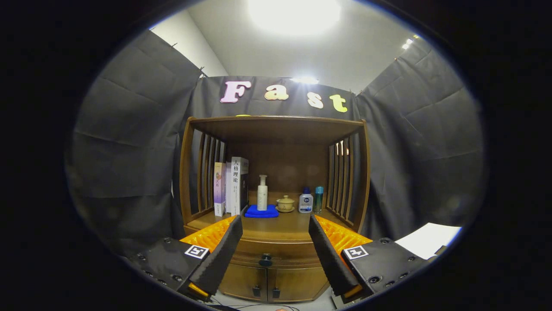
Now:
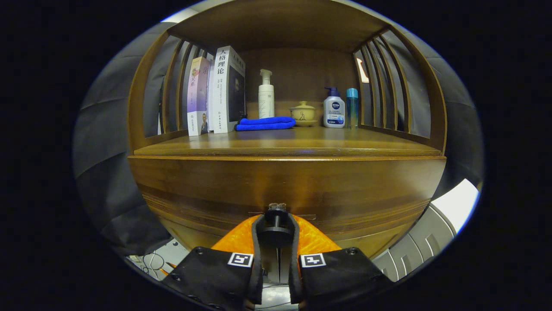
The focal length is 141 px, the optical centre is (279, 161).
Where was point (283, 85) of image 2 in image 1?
[274, 180]
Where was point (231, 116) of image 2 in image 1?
[241, 208]
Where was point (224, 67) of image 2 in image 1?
[237, 177]
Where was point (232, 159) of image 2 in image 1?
[250, 242]
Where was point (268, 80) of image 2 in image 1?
[264, 182]
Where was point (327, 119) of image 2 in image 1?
[300, 208]
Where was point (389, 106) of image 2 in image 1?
[340, 198]
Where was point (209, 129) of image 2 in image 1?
[227, 211]
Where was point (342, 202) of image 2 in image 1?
[292, 258]
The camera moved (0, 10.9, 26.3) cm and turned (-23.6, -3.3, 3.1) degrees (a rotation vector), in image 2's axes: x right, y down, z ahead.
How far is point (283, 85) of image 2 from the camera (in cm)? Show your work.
Same point in image 1: (274, 180)
Lens distortion: too large to triangulate
Estimated depth ≈ 40.8 cm
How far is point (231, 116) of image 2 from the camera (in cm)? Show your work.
Same point in image 1: (241, 208)
Lens distortion: too large to triangulate
Estimated depth ≈ 29.9 cm
